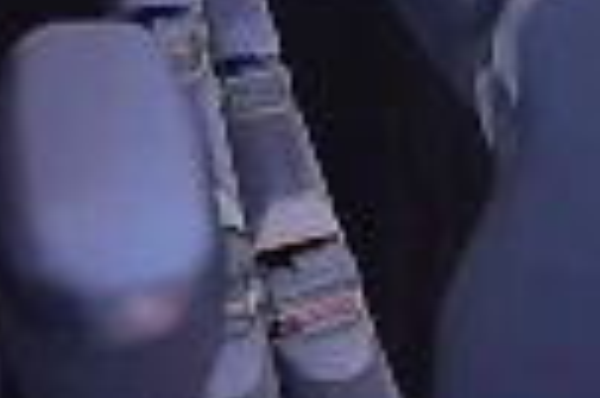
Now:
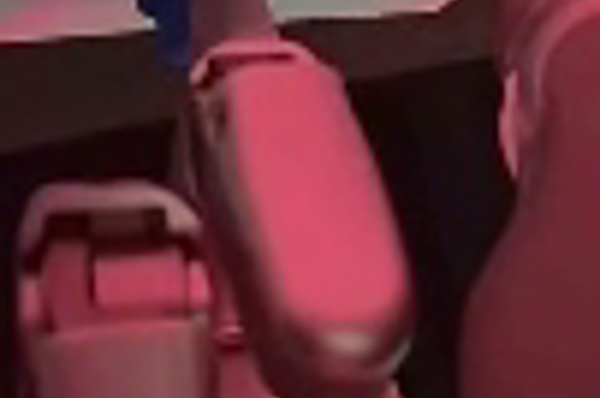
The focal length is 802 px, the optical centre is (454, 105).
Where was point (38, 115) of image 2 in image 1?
out of view
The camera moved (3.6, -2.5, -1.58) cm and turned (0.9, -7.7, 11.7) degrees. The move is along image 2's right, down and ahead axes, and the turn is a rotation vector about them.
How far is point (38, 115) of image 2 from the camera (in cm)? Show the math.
Match in image 1: out of view, so can't triangulate
Depth by eye ≈ 24.3 cm
